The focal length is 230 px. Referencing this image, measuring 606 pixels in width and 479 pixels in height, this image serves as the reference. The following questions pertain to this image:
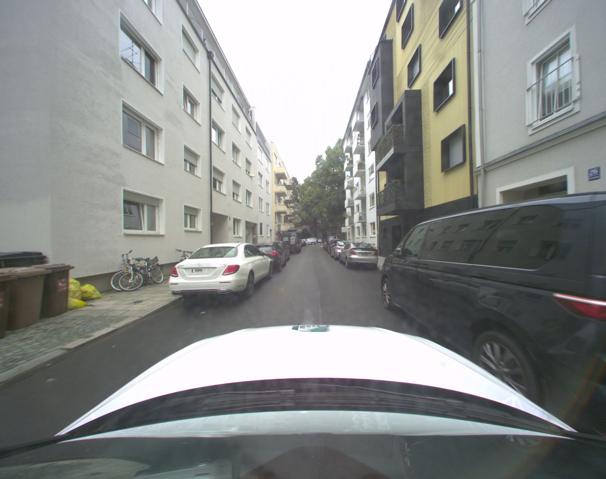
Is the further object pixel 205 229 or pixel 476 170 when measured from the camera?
pixel 205 229

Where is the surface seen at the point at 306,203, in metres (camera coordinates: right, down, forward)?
(1.06, -10.67, 70.30)

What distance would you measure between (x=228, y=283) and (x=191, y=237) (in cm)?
723

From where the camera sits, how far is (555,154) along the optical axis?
5.34m

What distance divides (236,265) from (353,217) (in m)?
26.9

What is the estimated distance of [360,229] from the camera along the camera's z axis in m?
27.4

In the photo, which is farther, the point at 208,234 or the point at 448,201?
the point at 208,234

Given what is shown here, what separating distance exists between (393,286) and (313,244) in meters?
50.4

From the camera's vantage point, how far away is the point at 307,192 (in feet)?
234

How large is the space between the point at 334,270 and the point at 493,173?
7020 millimetres

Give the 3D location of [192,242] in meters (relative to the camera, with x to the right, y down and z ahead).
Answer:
(-5.46, 0.14, 11.59)

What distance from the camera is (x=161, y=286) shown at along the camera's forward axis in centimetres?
772

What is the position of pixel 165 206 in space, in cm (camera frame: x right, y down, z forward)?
(-565, -133, 960)

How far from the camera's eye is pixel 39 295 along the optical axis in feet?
14.8

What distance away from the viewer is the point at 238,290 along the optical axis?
566 centimetres

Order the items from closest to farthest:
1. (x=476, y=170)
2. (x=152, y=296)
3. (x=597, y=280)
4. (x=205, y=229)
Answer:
(x=597, y=280) → (x=152, y=296) → (x=476, y=170) → (x=205, y=229)

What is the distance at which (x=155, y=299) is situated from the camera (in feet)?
19.9

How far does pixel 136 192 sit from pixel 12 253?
11.1ft

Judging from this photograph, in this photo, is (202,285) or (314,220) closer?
(202,285)

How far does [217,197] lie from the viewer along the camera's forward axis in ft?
47.7

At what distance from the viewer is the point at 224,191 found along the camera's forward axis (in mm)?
15873

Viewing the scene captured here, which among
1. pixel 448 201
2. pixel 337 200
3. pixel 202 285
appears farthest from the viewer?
pixel 337 200

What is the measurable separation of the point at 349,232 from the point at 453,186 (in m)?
27.8
